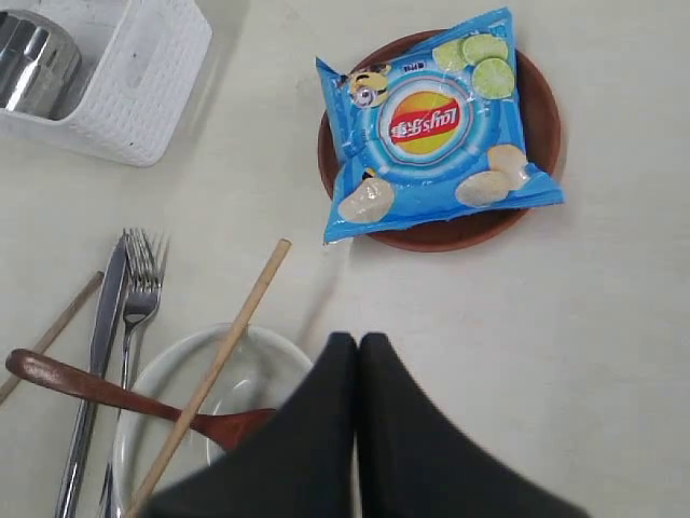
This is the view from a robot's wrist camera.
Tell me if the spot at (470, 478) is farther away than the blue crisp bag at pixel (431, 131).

no

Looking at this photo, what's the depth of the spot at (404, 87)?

Looks like 31.4 cm.

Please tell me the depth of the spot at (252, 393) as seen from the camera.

Its depth is about 32.9 cm.

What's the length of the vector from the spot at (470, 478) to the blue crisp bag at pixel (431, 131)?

The distance is about 26.4 cm.

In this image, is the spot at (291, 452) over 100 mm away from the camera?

no

